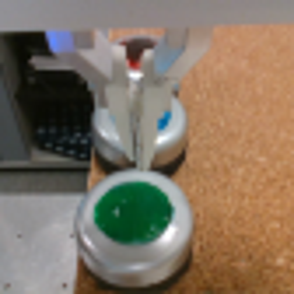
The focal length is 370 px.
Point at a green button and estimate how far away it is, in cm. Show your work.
Location: (131, 211)
Opposite edges: (96, 213), (169, 213)
Size in the image = 169 - 96 = 73 px
True size ≈ 4.1 cm
Distance = focal length × true size / size in the image = 370 × 4.1 / 73 = 20.8 cm
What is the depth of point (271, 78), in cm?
35.5
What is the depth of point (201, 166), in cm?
28.1
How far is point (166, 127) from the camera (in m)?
0.253
